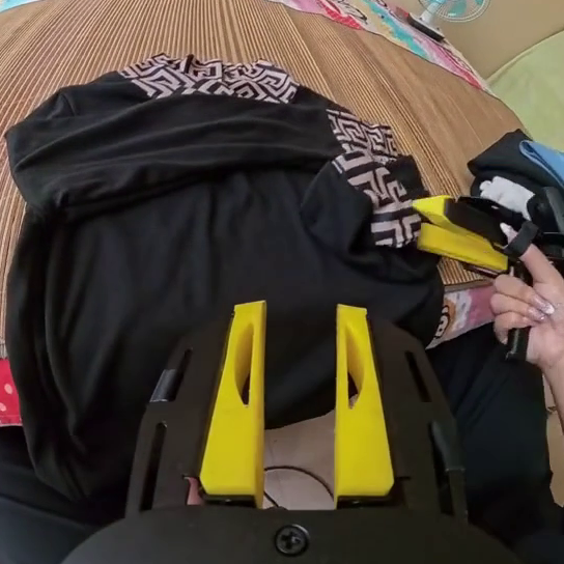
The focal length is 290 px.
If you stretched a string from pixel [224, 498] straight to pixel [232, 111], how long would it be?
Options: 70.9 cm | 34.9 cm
34.9 cm
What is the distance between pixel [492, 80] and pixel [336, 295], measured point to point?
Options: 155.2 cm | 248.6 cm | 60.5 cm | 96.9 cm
248.6 cm
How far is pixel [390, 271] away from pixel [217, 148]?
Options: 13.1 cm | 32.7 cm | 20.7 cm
20.7 cm
